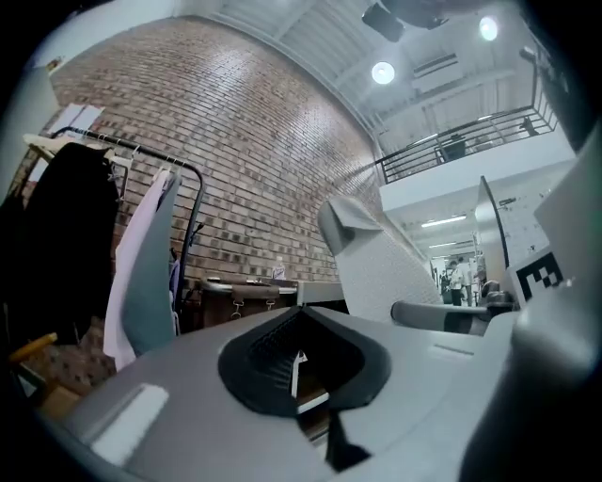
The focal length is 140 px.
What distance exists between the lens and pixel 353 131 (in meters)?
2.65

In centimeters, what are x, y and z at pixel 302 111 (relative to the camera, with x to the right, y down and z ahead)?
(1.8, -171.8, 154.7)

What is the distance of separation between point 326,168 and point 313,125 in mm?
712

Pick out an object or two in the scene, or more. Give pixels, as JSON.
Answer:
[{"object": "slipper", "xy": [382, 268]}]

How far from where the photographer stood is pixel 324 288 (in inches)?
22.51

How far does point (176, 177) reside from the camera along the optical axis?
32.5 cm

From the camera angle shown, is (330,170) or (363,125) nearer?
(330,170)

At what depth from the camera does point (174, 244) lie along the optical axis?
1.967 feet

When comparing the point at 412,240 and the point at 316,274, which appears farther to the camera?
the point at 412,240

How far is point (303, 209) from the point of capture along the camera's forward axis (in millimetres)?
1235

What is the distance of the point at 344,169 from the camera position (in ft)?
6.29

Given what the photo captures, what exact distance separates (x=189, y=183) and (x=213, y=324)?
0.78 meters

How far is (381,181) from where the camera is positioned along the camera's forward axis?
3.17 m

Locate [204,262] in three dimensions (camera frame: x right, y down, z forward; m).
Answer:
(-0.531, 0.132, 0.690)

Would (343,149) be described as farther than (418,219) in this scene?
No

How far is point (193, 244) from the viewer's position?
664 millimetres

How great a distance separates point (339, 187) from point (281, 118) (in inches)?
41.55

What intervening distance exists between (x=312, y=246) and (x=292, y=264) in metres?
0.27
